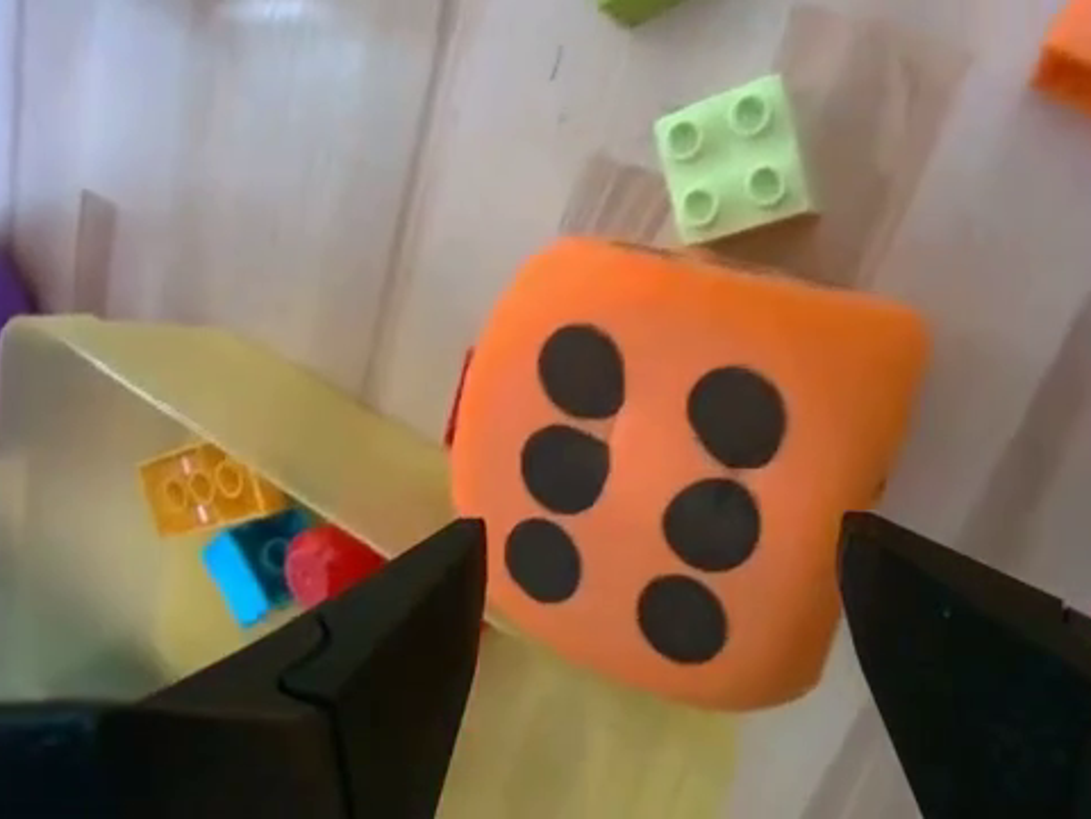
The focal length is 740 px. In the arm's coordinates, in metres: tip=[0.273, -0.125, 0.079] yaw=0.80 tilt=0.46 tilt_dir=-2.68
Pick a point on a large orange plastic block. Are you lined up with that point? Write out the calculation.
Large orange plastic block: at (692, 387)
Going straight down, the gripper lands at: (699, 510)
Offset right in the picture ≈ -0.003 m
Offset up in the picture ≈ 0.021 m
Picture right, in the arm's axes = (cos(yaw), sin(yaw)) = (cos(0.80), sin(0.80)) = (0.697, 0.717)
Picture up, in the arm's axes = (-sin(yaw), cos(yaw)) = (-0.717, 0.697)
Move = offset right × picture right + offset up × picture up = -0.003 × (0.697, 0.717) + 0.021 × (-0.717, 0.697) = (-0.017, 0.012) m
Target = tip + move = (0.273, -0.125) + (-0.017, 0.012) = (0.256, -0.113) m
Distance to move = √((-0.017)² + 0.012²) = 0.021 m
Lined up (within 0.02 m)? 0.021 ≥ 0.02, so no
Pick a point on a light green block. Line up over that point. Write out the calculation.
Light green block: at (728, 139)
Going straight down, the gripper lands at: (699, 510)
Offset right in the picture ≈ -0.014 m (measured parallel to the ground, though from here the point appears right of the landing spot)
Offset up in the picture ≈ 0.070 m
Picture right, in the arm's axes = (cos(yaw), sin(yaw)) = (cos(0.80), sin(0.80)) = (0.697, 0.717)
Picture up, in the arm's axes = (-sin(yaw), cos(yaw)) = (-0.717, 0.697)
Move = offset right × picture right + offset up × picture up = -0.014 × (0.697, 0.717) + 0.070 × (-0.717, 0.697) = (-0.060, 0.039) m
Target = tip + move = (0.273, -0.125) + (-0.060, 0.039) = (0.213, -0.086) m
Distance to move = √((-0.060)² + 0.039²) = 0.072 m
Already lined up (within 0.02 m)? 0.072 ≥ 0.02, so no
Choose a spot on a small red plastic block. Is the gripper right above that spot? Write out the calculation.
Small red plastic block: at (332, 560)
Going straight down, the gripper lands at: (699, 510)
Offset right in the picture ≈ -0.127 m
Offset up in the picture ≈ -0.046 m
Picture right, in the arm's axes = (cos(yaw), sin(yaw)) = (cos(0.80), sin(0.80)) = (0.697, 0.717)
Picture up, in the arm's axes = (-sin(yaw), cos(yaw)) = (-0.717, 0.697)
Move = offset right × picture right + offset up × picture up = -0.127 × (0.697, 0.717) + (-0.046) × (-0.717, 0.697) = (-0.056, -0.123) m
Target = tip + move = (0.273, -0.125) + (-0.056, -0.123) = (0.217, -0.248) m
Distance to move = √((-0.056)² + (-0.123)²) = 0.135 m
Lined up (within 0.02 m)? 0.135 ≥ 0.02, so no
